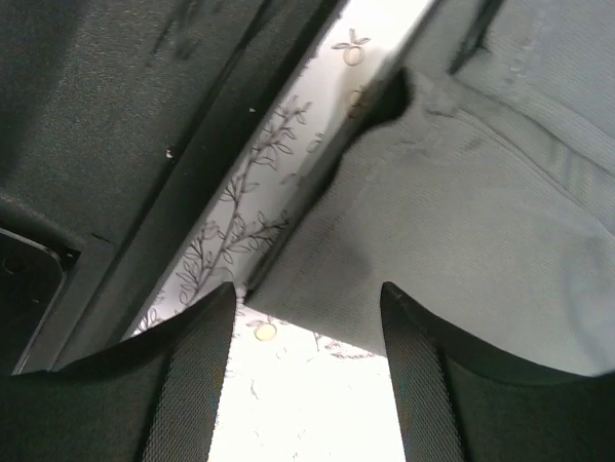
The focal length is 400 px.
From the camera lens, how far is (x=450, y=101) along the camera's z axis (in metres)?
0.139

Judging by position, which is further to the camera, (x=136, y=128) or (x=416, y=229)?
(x=416, y=229)

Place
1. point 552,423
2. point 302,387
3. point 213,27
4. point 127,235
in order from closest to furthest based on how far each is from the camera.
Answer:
point 552,423, point 213,27, point 127,235, point 302,387

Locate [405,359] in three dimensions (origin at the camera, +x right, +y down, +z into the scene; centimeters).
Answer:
(2.7, 3.5, 10.9)

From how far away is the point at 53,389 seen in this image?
4.5 cm

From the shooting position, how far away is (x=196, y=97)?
0.124 meters

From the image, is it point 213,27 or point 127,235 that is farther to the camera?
point 127,235

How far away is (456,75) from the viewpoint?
136 millimetres

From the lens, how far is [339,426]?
0.198 m

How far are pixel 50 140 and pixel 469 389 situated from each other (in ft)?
0.423

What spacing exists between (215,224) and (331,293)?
0.054m

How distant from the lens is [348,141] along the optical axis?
13.8 cm

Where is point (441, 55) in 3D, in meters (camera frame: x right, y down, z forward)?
(0.044, -0.057, 0.132)

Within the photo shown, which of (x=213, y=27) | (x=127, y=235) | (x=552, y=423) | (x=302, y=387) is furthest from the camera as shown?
(x=302, y=387)

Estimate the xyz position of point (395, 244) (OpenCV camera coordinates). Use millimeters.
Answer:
(35, 6, 160)

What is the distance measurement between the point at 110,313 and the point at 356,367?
107 mm

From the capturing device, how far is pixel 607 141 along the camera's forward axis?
0.158 metres

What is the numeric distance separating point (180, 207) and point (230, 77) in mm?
46

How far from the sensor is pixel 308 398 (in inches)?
7.31

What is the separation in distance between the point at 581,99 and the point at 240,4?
0.127 metres

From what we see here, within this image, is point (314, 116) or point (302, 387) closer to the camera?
point (314, 116)

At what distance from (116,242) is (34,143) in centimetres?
3.9

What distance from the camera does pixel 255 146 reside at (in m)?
0.133
